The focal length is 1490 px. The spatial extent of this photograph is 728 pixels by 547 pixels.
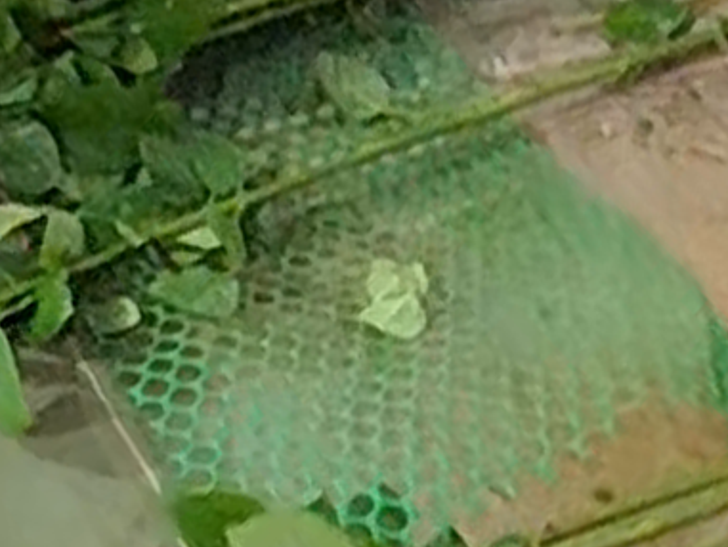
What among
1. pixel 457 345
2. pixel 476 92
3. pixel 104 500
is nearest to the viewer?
pixel 104 500

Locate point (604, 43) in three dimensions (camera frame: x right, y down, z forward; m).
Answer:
(0.148, -0.143, 0.948)

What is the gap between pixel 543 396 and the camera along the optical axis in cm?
69.4

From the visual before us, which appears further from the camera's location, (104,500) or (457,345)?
(457,345)

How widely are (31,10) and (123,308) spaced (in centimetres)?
17.9

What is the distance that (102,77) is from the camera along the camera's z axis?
81.1cm

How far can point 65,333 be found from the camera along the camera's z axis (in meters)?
0.714

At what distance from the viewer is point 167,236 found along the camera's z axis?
0.775 metres

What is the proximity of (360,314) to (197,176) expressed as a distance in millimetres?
133

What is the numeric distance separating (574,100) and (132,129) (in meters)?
0.271

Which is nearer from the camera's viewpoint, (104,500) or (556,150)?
(104,500)

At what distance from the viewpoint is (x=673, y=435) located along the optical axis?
74.7 cm

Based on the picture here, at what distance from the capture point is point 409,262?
79.0 cm

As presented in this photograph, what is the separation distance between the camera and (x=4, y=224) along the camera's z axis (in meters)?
0.734

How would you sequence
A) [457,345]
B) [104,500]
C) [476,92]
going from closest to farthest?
[104,500] < [457,345] < [476,92]

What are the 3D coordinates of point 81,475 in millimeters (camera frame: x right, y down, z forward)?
(-124, 89, 650)

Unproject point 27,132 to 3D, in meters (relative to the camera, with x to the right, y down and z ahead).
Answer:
(-0.180, -0.075, 0.786)

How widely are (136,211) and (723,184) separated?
33.6 centimetres

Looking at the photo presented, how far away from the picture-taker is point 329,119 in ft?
2.857

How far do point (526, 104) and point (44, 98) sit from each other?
0.291 metres

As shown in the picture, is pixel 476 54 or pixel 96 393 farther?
pixel 476 54

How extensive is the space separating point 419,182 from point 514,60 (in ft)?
0.413

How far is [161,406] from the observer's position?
69.7 centimetres
